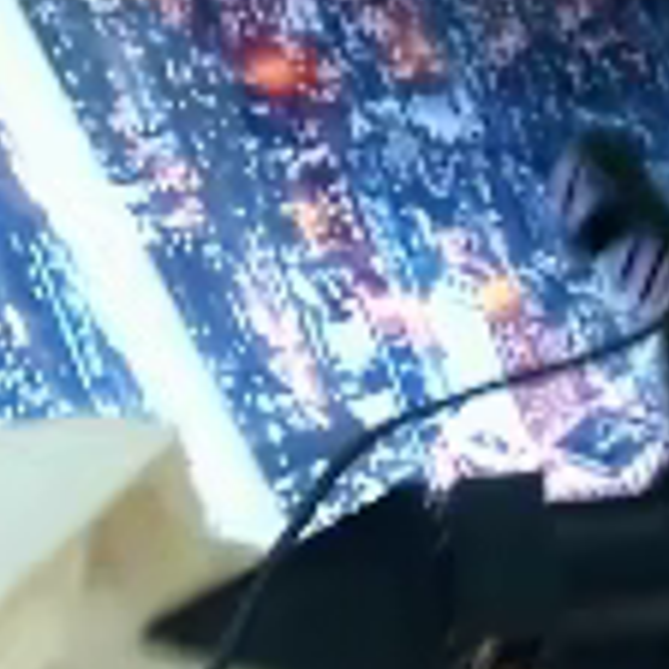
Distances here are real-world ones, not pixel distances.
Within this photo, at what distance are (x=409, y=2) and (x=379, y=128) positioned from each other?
0.074m

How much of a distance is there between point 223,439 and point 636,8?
0.382m

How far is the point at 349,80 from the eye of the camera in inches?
21.21

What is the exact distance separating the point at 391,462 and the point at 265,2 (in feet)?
0.576

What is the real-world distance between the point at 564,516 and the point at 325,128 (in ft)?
0.766

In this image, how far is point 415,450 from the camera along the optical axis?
1.560 ft

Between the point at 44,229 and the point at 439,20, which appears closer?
the point at 44,229

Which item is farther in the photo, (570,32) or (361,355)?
(570,32)

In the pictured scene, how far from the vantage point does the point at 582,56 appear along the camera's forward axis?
0.655 m

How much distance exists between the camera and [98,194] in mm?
437

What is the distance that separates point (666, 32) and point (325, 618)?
1.604 ft

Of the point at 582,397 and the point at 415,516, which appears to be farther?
the point at 582,397

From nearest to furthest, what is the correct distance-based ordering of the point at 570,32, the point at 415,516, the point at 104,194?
the point at 415,516 → the point at 104,194 → the point at 570,32

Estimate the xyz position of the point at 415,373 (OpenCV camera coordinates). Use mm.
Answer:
(28, 13, 492)

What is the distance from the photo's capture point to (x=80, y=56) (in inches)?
18.03

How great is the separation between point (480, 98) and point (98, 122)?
193mm

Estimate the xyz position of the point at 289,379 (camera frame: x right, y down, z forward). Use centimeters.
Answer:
(-1.4, 1.4, 45.3)

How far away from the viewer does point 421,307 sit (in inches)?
20.03

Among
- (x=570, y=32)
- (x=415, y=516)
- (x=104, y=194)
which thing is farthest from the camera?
(x=570, y=32)

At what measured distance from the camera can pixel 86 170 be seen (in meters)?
0.438

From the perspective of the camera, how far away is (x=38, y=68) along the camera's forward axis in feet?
1.457

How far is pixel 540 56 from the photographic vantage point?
631 mm

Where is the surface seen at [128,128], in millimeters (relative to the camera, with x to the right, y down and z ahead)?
(-64, -64, 457)
